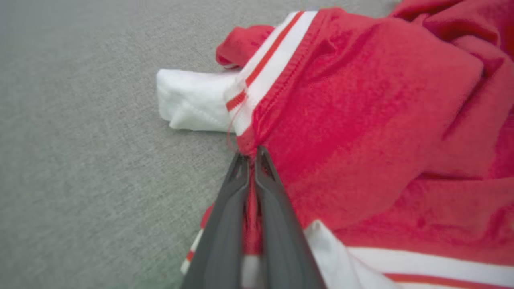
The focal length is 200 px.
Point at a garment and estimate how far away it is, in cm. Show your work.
Position in the image: (372, 98)
Edge pixels: (365, 17), (365, 263)
Apparent size = 263 - 17 = 246 px
Actual size ≈ 11.8 cm
Distance = focal length * actual size / apparent size = 200 * 11.8 / 246 = 9.6 cm
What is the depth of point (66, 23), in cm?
17.6
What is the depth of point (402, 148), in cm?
8.0
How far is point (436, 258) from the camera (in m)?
0.08
